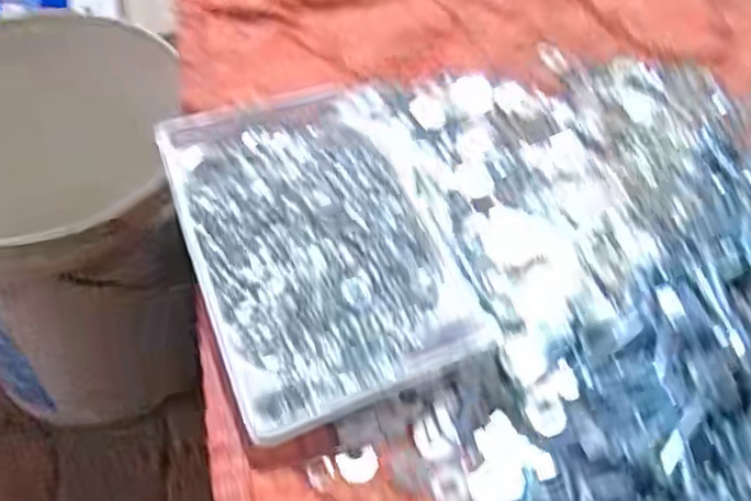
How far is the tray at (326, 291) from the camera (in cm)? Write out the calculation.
Endpoints: (233, 109), (351, 419)
Physical size ≈ 21.9 cm
Size in the image = √((351 − 233)² + (419 − 109)²) = 332 px
Focal length ≈ 830 px
Distance from the camera = focal length × physical size ÷ size in the image = 830 × 21.9 ÷ 332 = 54.8 cm
